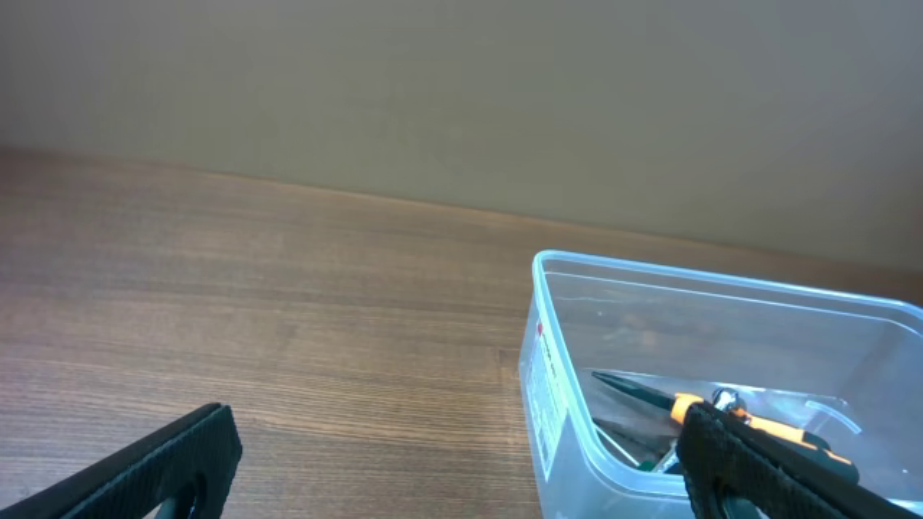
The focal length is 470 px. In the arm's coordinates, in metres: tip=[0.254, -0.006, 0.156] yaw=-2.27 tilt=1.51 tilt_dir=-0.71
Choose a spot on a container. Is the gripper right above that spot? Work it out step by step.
Container: at (555, 376)
Where the gripper would land: below the image
Error right in the image ≈ 0.066 m
Error up in the image ≈ 0.118 m
Image right, in the arm's axes = (cos(yaw), sin(yaw)) = (cos(-2.27), sin(-2.27)) = (-0.644, -0.765)
Image up, in the arm's axes = (-sin(yaw), cos(yaw)) = (0.765, -0.644)
Move = error right * image right + error up * image up = 0.066 * (-0.644, -0.765) + 0.118 * (0.765, -0.644) = (0.048, -0.126) m
Target = tip + move = (0.254, -0.006) + (0.048, -0.126) = (0.302, -0.132) m
Length of the move = sqrt(0.048^2 + (-0.126)^2) = 0.135 m
Lined up (within 0.02 m)? 0.135 >= 0.02, so no
